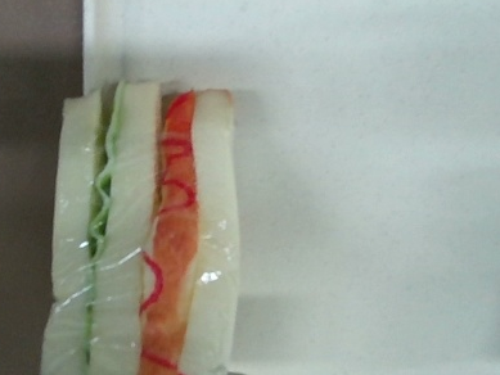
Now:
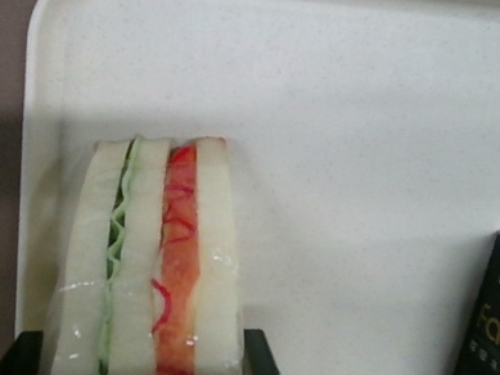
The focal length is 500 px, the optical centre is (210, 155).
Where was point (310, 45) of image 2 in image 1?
out of view
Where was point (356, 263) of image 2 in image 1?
[453, 192]
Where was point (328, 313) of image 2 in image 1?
[419, 246]
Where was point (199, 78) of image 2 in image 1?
out of view
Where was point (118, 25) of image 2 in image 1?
out of view
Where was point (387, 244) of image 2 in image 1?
[488, 170]
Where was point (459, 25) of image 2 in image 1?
out of view
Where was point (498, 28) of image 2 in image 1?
out of view
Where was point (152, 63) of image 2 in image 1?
out of view
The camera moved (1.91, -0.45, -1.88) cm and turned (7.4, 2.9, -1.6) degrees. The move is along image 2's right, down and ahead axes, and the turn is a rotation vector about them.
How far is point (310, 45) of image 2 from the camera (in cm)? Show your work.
Match in image 1: out of view, so can't triangulate
Estimated depth ≈ 18.8 cm
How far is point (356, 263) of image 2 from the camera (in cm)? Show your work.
Match in image 1: (453, 192)
Lens distortion: small
With the camera's turn undone = (453, 192) rotated by (-7.4, -2.9, 1.6) degrees = (425, 263)
Shift in x = 425 − 356 = 69 px
Pixels from centre = 425 − 210 = 215 px
Depth = (focal length × move right − pixels from centre × move ahead) / shift = (500 × 1.91 − 215 × (-1.88)) / 69 = (955 − (-404.2)) / 69 = 1359.2 / 69 = 19.7 cm
